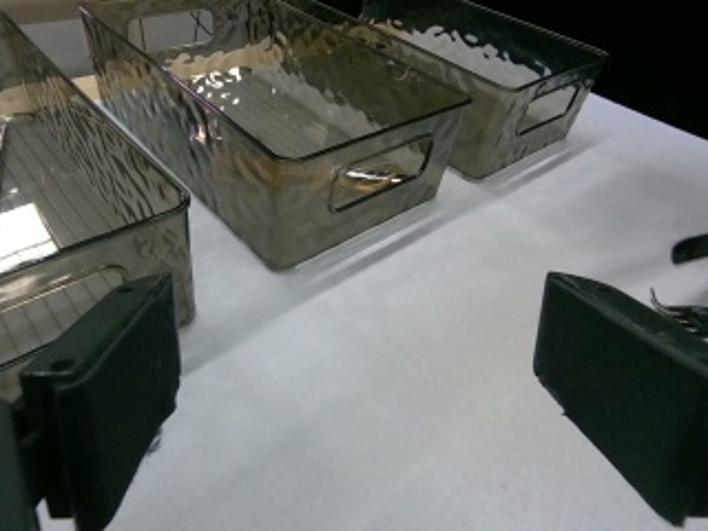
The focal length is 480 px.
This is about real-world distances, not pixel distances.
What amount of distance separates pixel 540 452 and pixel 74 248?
0.705 ft

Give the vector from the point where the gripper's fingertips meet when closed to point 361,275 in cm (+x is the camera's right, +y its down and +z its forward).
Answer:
(0.3, -0.2, 17.6)

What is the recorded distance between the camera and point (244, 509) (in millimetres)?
184

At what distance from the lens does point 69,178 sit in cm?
30.8

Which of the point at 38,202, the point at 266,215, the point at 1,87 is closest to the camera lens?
the point at 266,215

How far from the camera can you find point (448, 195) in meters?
0.365

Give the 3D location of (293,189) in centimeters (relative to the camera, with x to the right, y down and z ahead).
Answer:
(-3.1, -3.9, 24.1)

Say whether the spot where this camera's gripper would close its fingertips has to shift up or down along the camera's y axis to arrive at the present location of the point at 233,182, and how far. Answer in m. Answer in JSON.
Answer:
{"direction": "up", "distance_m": 0.055}

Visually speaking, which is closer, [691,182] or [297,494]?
[297,494]

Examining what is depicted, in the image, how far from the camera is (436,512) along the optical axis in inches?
7.75

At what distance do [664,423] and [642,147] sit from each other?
485 mm

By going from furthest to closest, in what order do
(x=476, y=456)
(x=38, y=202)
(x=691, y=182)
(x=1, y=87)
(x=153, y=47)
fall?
(x=691, y=182) → (x=153, y=47) → (x=1, y=87) → (x=38, y=202) → (x=476, y=456)

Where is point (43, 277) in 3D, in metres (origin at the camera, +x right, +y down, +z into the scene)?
(-0.111, 0.004, 0.164)

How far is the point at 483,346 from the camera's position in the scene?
0.265 m

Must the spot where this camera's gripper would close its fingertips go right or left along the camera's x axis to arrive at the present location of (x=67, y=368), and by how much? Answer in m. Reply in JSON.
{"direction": "left", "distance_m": 0.039}

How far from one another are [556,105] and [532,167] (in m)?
0.051

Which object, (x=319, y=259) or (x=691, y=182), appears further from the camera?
(x=691, y=182)

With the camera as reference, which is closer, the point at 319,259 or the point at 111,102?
the point at 319,259

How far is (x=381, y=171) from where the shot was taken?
31.0cm

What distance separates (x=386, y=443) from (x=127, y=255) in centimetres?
13.7

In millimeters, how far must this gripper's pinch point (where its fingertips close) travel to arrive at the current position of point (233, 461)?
123

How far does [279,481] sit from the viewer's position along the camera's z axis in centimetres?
19.5

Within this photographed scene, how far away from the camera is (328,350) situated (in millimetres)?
246

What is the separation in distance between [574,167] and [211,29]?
0.345 meters

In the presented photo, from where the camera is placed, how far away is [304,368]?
0.236 metres

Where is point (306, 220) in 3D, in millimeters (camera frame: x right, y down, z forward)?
(-26, -25, 264)

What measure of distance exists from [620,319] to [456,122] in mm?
255
